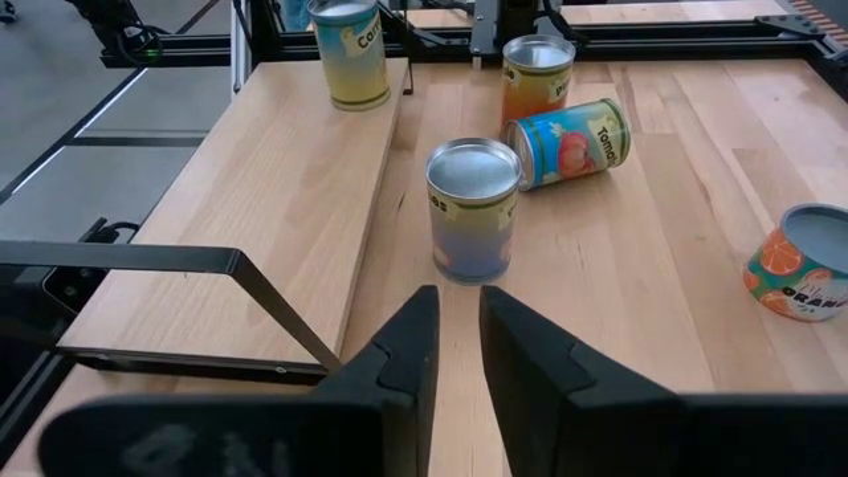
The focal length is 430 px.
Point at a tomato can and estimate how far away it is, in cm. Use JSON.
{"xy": [570, 143], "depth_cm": 38.1}
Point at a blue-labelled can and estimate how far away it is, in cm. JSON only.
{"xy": [472, 164], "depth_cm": 30.9}
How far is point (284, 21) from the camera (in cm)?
69.5
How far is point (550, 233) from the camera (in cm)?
38.6
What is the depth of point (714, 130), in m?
0.47
